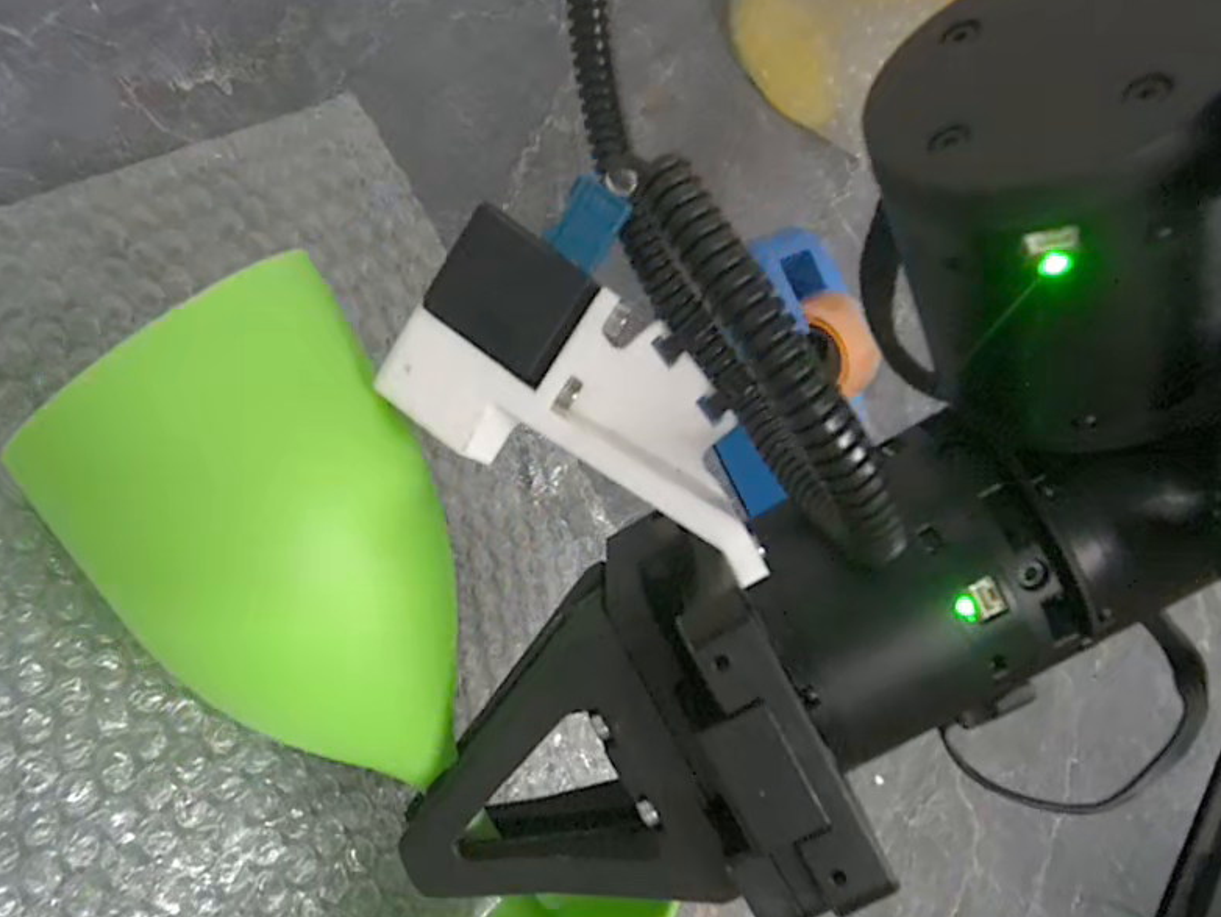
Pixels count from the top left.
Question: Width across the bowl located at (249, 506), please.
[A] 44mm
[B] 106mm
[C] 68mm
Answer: [C]

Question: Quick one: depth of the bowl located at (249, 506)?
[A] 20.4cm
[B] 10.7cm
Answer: [A]

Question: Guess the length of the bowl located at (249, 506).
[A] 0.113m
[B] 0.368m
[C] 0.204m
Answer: [A]

